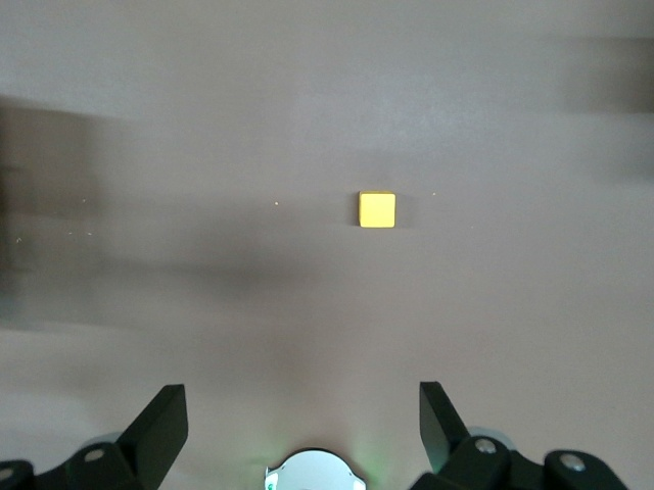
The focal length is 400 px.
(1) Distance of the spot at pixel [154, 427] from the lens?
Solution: 4.8 inches.
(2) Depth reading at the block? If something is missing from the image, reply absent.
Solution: 22.7 inches.
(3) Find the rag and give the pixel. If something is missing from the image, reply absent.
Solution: absent
